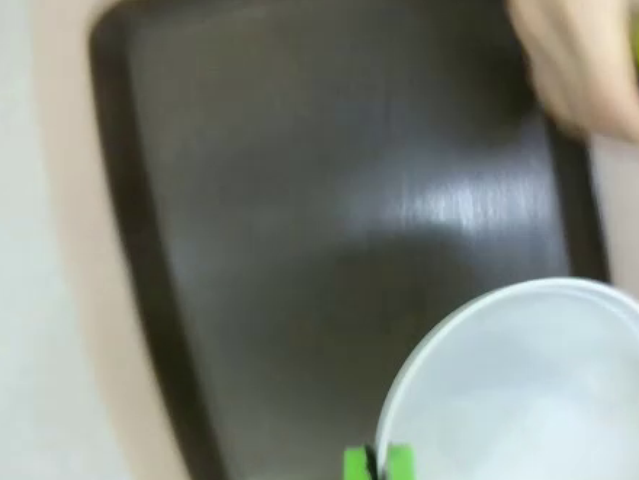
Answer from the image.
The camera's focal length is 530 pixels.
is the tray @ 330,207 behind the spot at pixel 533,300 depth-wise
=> Yes.
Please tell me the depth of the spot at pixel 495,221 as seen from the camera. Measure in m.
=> 0.307 m from the camera.
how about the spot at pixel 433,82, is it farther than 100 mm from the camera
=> Yes.
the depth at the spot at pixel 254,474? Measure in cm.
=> The depth is 34.6 cm.
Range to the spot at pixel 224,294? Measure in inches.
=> Looks like 13.0 in.
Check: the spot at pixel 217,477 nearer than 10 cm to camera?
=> No.
